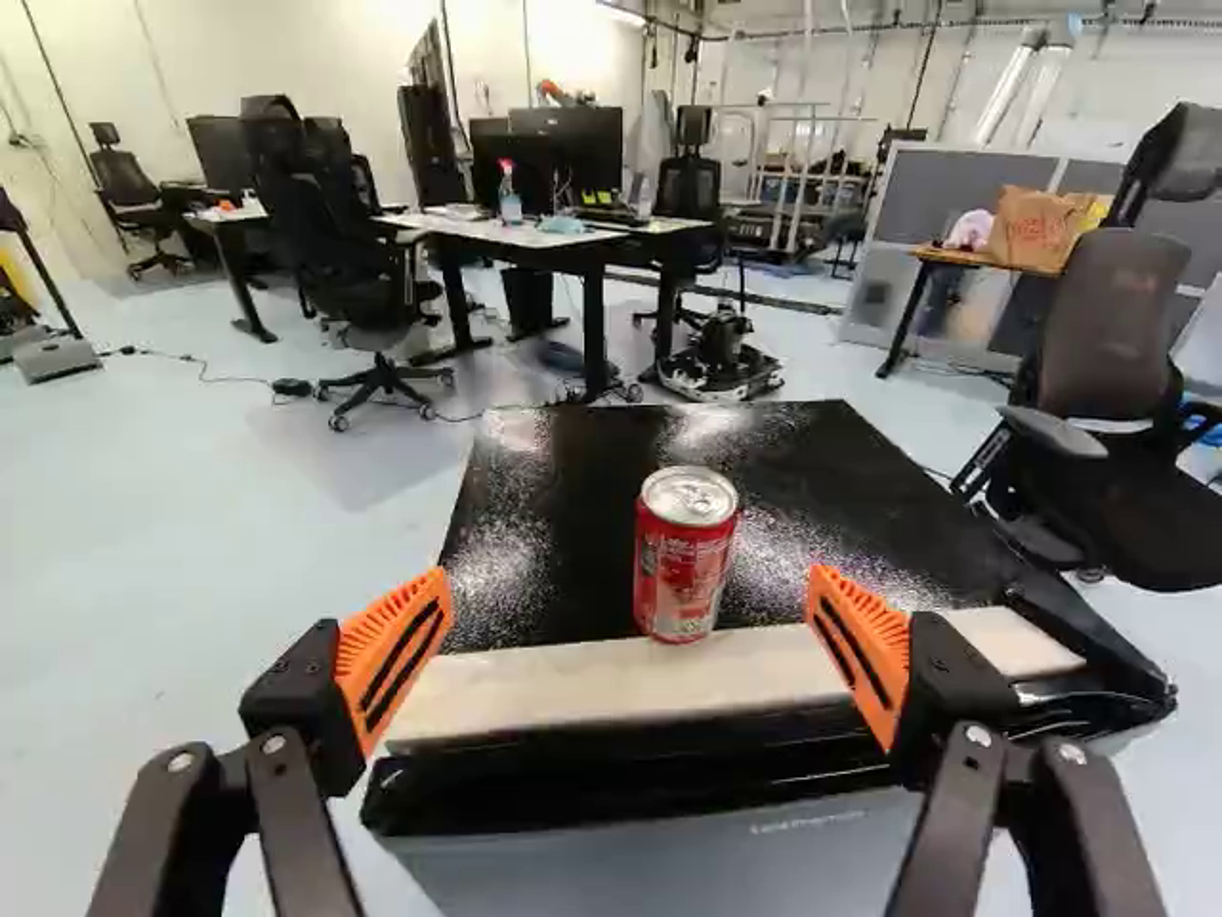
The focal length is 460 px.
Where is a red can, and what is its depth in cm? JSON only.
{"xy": [684, 505], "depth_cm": 25.4}
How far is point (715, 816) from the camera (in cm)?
23.7
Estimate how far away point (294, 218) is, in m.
1.505
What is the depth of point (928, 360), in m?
3.135
